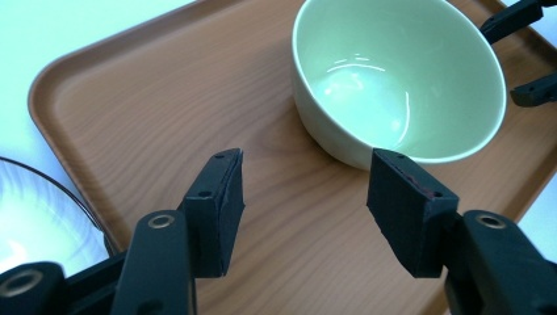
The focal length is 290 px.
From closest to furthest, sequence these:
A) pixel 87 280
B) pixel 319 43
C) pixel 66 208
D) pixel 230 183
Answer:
pixel 87 280
pixel 230 183
pixel 66 208
pixel 319 43

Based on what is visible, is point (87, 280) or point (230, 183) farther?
point (230, 183)

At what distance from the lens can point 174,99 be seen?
0.629ft

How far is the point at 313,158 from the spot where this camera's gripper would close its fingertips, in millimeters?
82

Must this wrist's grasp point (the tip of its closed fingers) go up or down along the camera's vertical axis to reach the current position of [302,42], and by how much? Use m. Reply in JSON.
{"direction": "up", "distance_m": 0.075}

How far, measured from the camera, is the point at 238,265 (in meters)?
0.16

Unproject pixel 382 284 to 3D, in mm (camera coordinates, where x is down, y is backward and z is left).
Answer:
(77, -172, -63)

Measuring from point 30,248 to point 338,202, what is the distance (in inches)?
6.70

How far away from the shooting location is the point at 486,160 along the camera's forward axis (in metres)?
0.22

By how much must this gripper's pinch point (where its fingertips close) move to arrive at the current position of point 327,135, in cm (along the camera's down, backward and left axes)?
(-1.9, -3.8, -1.6)

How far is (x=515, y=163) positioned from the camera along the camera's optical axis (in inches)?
8.80

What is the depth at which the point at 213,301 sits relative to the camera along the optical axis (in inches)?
6.07

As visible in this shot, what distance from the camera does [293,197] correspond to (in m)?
0.18

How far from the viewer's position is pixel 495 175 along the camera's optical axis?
216 millimetres

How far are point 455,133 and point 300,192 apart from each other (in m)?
0.10

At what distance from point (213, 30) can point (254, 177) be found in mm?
121

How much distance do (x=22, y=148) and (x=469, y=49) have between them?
0.894 ft

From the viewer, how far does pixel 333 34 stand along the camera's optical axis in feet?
0.63

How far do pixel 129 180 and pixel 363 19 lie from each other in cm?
18.2

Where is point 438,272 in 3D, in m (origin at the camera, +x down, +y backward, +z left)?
(0.031, -0.077, -0.043)

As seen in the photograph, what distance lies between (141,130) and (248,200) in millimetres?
81

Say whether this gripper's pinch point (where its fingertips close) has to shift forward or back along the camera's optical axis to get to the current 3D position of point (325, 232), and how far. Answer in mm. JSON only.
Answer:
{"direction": "forward", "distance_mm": 64}

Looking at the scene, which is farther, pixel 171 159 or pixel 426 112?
pixel 426 112

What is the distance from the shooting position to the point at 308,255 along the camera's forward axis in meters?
0.17

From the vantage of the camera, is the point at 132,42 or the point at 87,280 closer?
the point at 87,280

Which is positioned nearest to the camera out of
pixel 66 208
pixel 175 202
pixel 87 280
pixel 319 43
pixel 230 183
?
pixel 87 280

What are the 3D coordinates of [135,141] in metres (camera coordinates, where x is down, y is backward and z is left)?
(-0.010, -0.177, 0.089)
